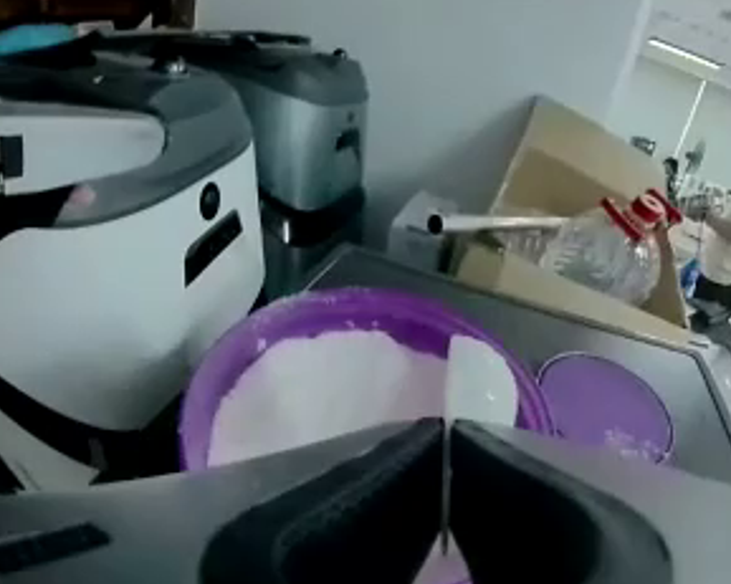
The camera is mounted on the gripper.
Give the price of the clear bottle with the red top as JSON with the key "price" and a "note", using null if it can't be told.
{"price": null, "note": "The photo doesn't show what the bottle cost, so I can't tell."}
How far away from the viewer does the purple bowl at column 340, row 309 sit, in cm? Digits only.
23.4
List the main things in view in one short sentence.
In view are a purple tub of white powder, a white scoop, a round purple disc, two appliances, a cardboard box, a clear plastic bottle with a red top and the gripper's jaws.
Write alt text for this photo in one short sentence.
A gripper reaches over a purple tub of white powder on a grey surface, with appliances and a cardboard box nearby.
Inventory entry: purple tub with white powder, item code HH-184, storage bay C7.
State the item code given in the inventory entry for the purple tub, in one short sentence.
The item code for the purple tub is HH-184.
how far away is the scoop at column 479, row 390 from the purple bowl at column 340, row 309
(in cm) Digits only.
12.4
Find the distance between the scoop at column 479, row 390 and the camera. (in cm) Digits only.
12.4
